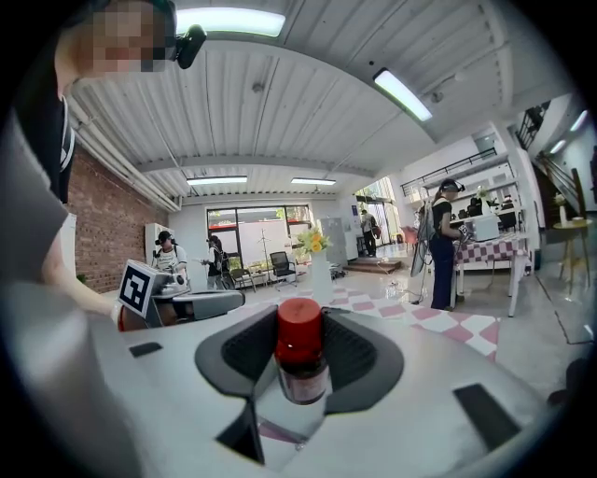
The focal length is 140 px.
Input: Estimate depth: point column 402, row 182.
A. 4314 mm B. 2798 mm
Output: A
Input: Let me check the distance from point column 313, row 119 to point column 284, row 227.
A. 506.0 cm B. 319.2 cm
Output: B
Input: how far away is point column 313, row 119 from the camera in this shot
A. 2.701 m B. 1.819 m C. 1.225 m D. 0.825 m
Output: B
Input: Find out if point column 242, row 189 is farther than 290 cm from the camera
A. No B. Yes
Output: B
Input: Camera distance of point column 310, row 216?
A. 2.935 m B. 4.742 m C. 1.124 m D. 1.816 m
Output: B
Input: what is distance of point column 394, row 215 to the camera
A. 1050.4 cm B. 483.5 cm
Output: B
